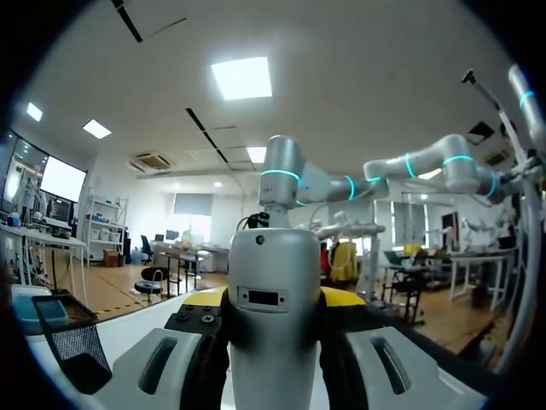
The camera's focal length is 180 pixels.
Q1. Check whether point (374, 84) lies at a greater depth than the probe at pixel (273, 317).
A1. yes

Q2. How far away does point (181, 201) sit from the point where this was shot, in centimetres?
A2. 508.7 centimetres

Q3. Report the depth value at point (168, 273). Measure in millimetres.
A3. 1555 millimetres

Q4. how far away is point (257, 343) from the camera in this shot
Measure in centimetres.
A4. 7.1 centimetres

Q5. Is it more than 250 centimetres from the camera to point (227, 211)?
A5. yes

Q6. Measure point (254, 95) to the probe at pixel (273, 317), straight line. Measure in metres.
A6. 2.229 metres

